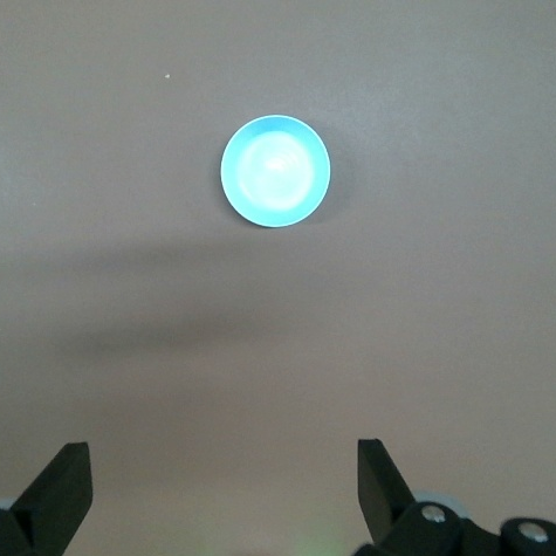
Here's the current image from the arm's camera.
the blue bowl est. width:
12.1 cm
